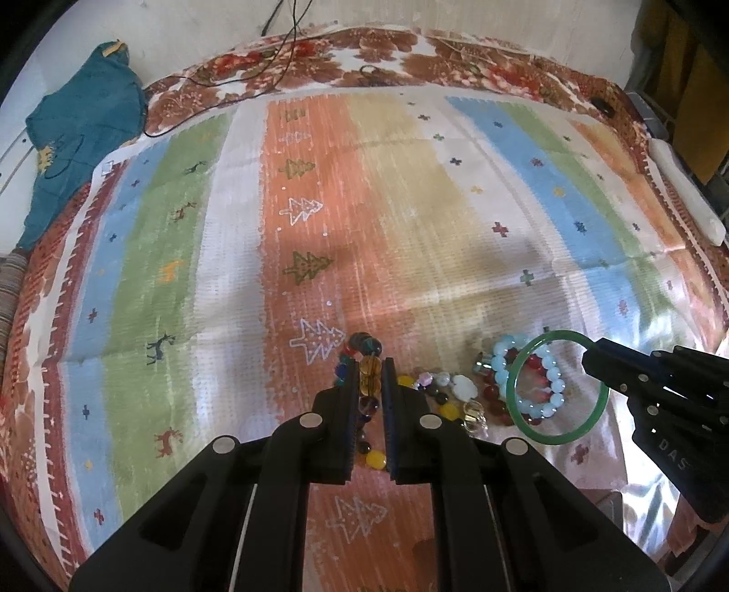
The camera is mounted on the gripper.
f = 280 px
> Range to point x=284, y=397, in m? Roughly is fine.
roughly 0.19m
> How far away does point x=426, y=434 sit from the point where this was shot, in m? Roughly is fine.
roughly 0.07m
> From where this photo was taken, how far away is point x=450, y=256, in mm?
roughly 243mm
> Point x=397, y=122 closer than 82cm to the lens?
yes
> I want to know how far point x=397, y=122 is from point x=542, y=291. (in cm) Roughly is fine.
roughly 30cm
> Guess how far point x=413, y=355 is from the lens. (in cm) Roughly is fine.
roughly 21cm
